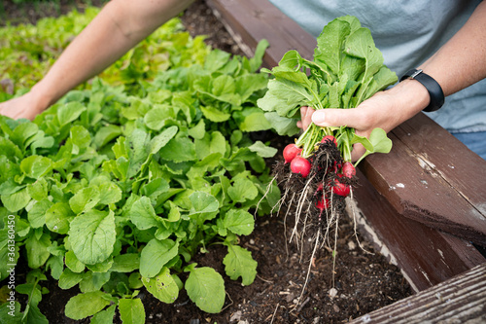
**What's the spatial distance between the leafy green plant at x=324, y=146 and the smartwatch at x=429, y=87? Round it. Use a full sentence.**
The segment joining the leafy green plant at x=324, y=146 and the smartwatch at x=429, y=87 has a length of 16 centimetres.

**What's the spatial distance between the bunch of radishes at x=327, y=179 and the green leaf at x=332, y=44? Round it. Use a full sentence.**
The segment joining the bunch of radishes at x=327, y=179 and the green leaf at x=332, y=44 has a length of 19 centimetres.

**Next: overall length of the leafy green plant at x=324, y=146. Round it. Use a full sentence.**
Along its longest axis, the leafy green plant at x=324, y=146 measures 37 centimetres.

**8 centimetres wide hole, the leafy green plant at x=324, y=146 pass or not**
No.

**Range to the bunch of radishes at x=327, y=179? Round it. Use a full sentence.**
The distance from the camera to the bunch of radishes at x=327, y=179 is 60 centimetres.

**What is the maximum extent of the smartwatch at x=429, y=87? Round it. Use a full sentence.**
End to end, the smartwatch at x=429, y=87 spans about 6 centimetres.

